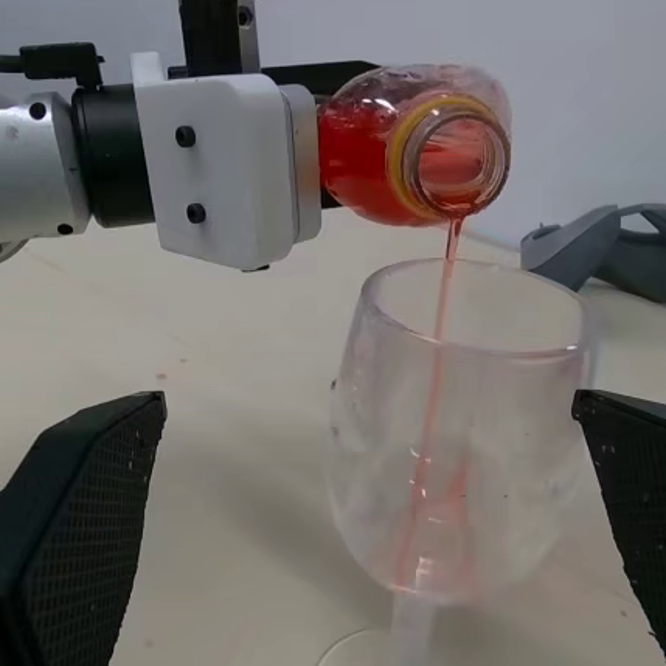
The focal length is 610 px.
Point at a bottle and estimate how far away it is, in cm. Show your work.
Position in the image: (415, 135)
Opposite edges: (320, 145), (509, 145)
Apparent size = 509 - 320 = 189 px
Real size ≈ 4.8 cm
Distance from the camera = focal length · real size / apparent size = 610 · 4.8 / 189 = 15.5 cm
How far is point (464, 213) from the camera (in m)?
0.157
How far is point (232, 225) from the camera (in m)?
0.156
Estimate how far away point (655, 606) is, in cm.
7.9
